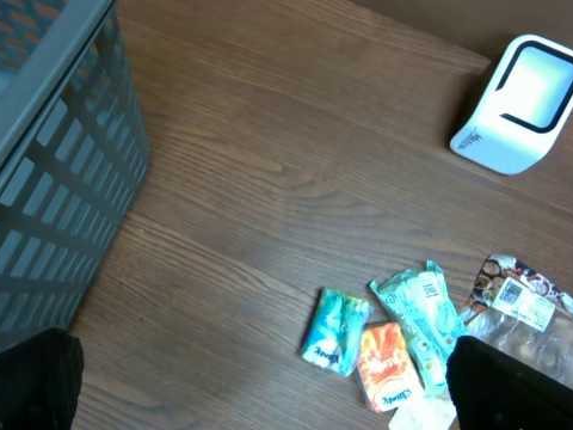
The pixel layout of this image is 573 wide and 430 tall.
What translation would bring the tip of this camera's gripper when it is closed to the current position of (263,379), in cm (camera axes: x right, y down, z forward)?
(-1.7, 13.5, 30.2)

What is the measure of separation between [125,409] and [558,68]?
57.0cm

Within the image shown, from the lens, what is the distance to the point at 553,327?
39.8 centimetres

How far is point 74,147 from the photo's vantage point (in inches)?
8.94

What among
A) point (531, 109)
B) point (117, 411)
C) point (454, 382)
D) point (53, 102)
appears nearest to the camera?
point (454, 382)

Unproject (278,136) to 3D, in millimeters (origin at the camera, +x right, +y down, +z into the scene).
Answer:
(-10, -93, 464)

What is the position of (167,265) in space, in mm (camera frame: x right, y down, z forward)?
(-129, 55, 414)

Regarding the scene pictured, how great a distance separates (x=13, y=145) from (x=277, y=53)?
0.397 m

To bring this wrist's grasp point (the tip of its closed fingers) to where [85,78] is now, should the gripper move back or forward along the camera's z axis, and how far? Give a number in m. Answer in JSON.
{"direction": "forward", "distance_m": 0.116}

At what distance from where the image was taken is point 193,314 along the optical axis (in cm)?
40.5

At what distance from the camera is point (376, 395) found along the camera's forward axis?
378 millimetres

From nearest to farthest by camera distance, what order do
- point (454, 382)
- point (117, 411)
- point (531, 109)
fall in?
point (454, 382) → point (117, 411) → point (531, 109)

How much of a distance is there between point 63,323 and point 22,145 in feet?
0.820

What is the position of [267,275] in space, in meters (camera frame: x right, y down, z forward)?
(-0.021, 0.066, 0.423)

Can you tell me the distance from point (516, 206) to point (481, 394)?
1.490ft

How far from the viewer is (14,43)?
36.4cm

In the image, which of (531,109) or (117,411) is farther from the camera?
(531,109)

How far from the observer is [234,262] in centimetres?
42.2

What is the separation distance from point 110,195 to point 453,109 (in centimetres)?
41.5

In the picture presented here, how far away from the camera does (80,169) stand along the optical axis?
248 mm

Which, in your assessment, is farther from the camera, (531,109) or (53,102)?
(531,109)

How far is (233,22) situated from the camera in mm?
497

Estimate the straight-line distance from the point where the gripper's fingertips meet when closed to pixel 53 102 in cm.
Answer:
14.4

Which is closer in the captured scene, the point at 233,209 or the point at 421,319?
the point at 421,319

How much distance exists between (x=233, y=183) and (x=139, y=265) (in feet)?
0.454

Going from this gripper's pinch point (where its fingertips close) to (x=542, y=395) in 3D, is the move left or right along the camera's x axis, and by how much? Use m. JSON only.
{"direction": "right", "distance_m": 0.052}

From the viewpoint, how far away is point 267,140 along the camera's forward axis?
0.461 metres
